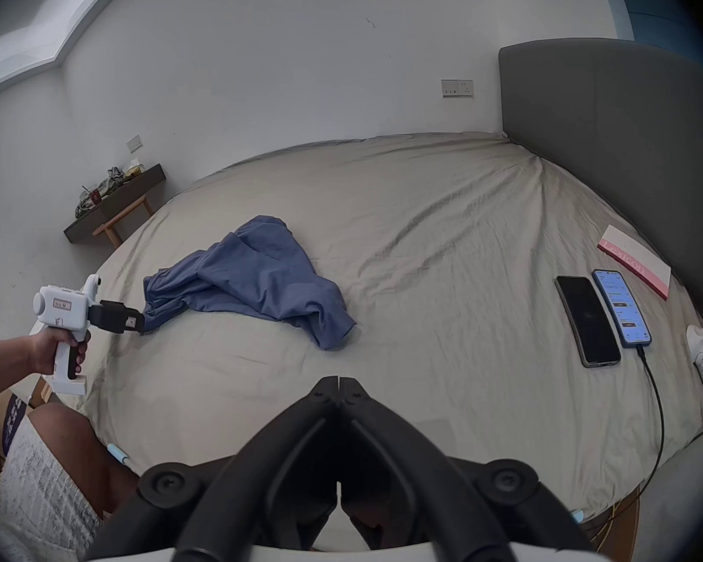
> Which one's nearer, the spot at pixel 366,363 or the spot at pixel 132,341?
the spot at pixel 366,363
> How far apart are the spot at pixel 484,398 and the spot at pixel 488,288 in real space, point to point?
16.8 cm
> How far away does the spot at pixel 484,398 sit from the point where this was shot?
22.2 cm
> Estimate how far from the lens the spot at pixel 373,358 is.
28.5 cm
> Which has more distance from the camera: the spot at pixel 481,362 or the spot at pixel 488,288?
the spot at pixel 488,288
